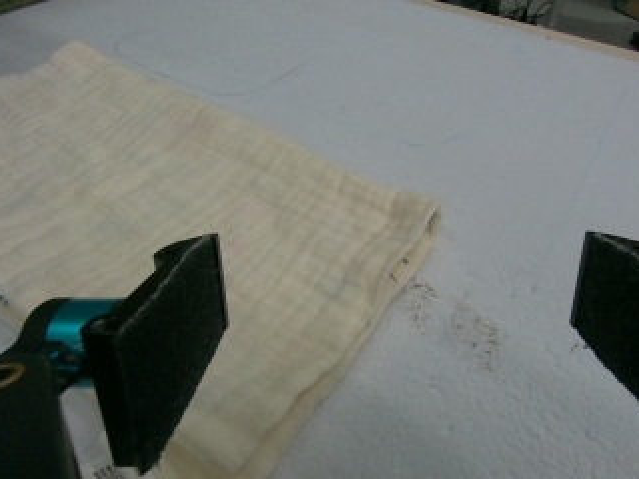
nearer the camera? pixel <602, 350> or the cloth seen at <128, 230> Pixel <602, 350>.
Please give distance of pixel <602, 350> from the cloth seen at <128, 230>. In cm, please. 19.6 centimetres.
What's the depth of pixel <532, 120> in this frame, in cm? 26.3 centimetres.
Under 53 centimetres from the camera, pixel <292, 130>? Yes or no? Yes.
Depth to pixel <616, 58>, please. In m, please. 0.317 metres.
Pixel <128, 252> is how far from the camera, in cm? 20.1 centimetres.
